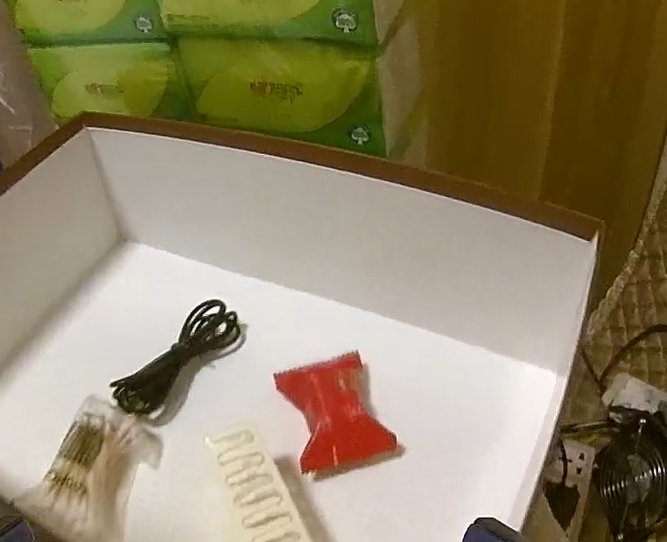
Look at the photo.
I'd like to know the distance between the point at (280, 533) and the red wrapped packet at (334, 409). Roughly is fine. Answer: 9 cm
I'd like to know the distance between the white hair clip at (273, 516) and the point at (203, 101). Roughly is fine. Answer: 28 cm
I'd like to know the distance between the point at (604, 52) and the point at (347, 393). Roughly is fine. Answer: 57 cm
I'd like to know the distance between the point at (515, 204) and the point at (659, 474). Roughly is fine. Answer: 44 cm
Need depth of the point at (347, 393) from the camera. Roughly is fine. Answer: 36 cm
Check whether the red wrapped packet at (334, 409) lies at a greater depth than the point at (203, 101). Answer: no
